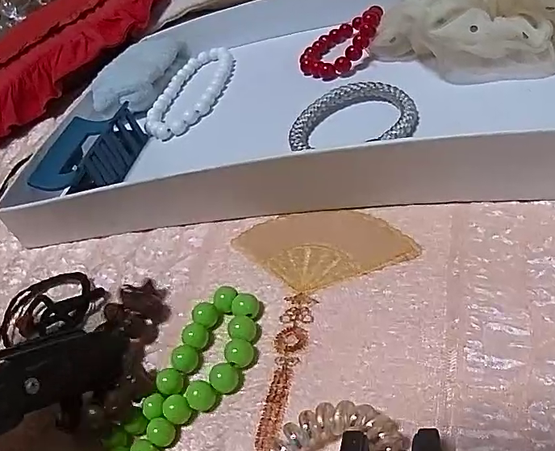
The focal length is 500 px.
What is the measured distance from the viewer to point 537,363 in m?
0.120

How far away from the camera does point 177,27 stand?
0.383 m

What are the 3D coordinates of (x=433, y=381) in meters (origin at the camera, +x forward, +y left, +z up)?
(0.129, -0.043, -0.043)

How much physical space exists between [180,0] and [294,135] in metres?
0.292

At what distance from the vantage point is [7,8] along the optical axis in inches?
32.81

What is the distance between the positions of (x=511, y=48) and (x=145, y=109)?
237 mm

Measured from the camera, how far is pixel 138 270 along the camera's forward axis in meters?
0.215

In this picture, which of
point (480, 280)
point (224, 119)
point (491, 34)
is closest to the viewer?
point (480, 280)

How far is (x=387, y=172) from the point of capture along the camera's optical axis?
0.173m

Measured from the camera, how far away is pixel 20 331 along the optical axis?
0.219 metres

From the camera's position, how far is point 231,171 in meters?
0.191

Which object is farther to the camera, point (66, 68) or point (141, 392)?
point (66, 68)

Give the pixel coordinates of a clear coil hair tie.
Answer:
(327,435)

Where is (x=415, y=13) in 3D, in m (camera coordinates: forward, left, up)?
(0.241, -0.066, 0.115)

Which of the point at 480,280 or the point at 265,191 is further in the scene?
the point at 265,191

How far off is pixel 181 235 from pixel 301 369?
0.098 meters

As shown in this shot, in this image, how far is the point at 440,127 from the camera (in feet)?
0.687

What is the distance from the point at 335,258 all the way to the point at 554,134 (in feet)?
0.286
